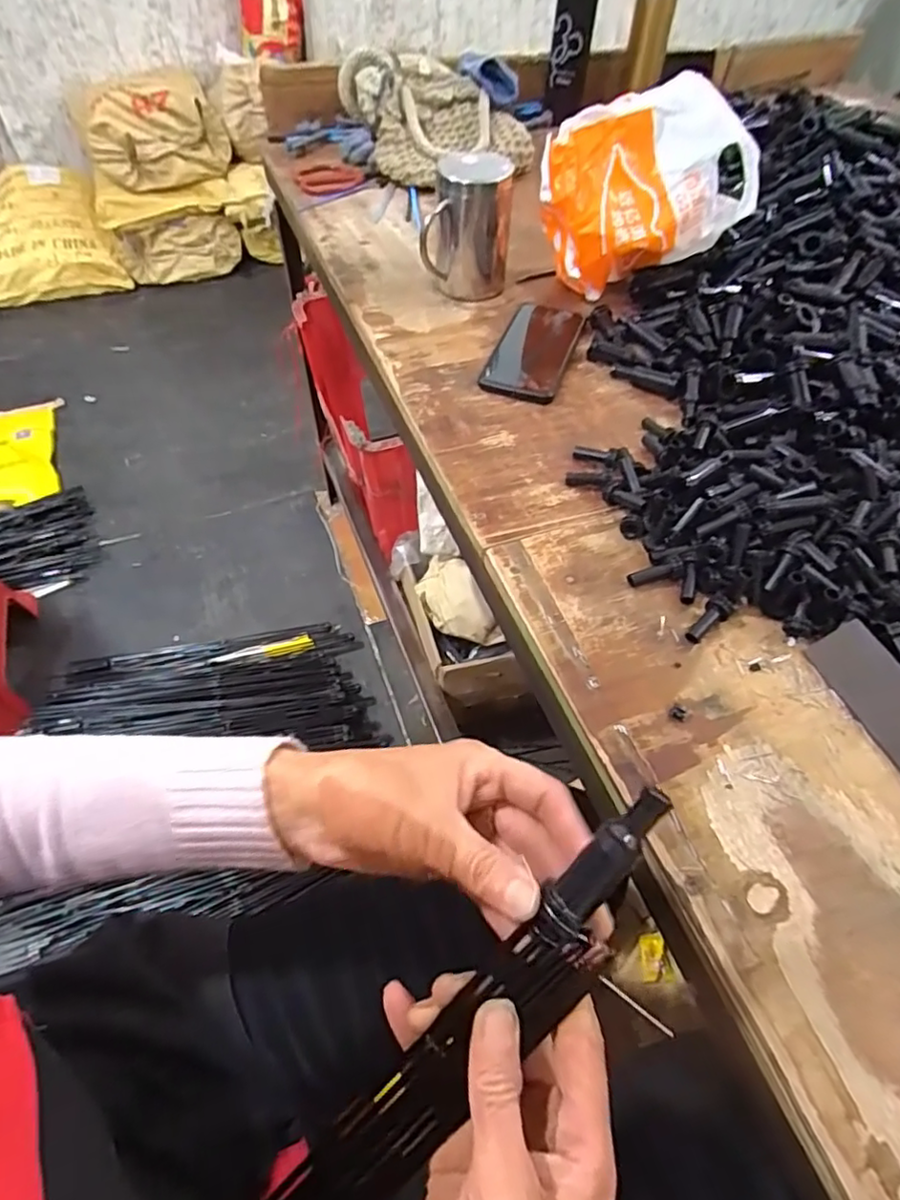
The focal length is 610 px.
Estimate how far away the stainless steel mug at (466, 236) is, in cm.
65.8
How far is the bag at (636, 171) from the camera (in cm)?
63.1
